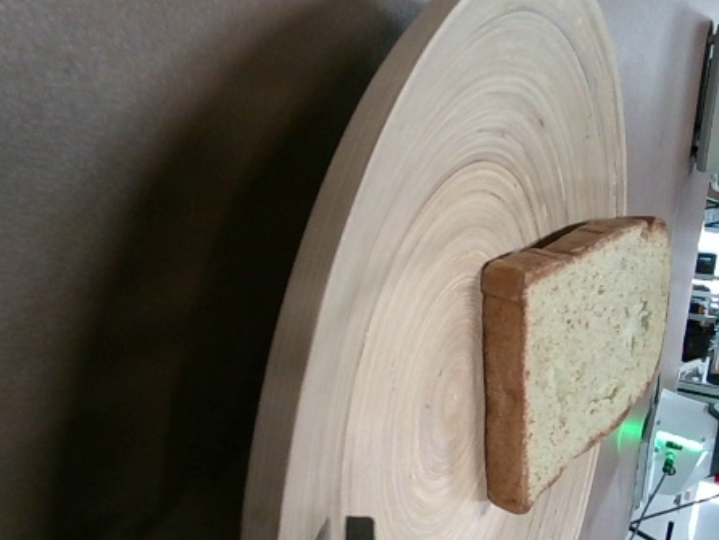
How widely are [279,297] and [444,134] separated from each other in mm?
65

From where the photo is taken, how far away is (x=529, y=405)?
10.04 inches

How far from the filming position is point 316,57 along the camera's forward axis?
0.552ft

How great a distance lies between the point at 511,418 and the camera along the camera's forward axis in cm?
25.8

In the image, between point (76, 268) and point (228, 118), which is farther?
point (228, 118)

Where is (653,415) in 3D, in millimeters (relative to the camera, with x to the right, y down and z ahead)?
(539, 266, 1132)

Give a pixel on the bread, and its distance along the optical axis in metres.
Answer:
(579, 350), 0.278 metres

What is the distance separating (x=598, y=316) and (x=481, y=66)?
0.152 m

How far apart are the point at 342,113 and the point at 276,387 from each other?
101mm

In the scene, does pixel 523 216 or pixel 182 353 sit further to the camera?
pixel 523 216

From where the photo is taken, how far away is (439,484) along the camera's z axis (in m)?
0.231

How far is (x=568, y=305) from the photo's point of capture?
263 mm

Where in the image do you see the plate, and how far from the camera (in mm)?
(474, 247), 230 mm

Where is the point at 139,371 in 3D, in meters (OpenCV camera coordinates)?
(-0.045, 0.021, 0.127)

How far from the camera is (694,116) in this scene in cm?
106.2

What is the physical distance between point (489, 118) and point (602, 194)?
0.451 ft

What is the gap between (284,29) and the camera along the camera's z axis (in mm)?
156

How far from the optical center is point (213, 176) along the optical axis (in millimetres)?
140

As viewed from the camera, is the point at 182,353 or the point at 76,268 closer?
the point at 76,268
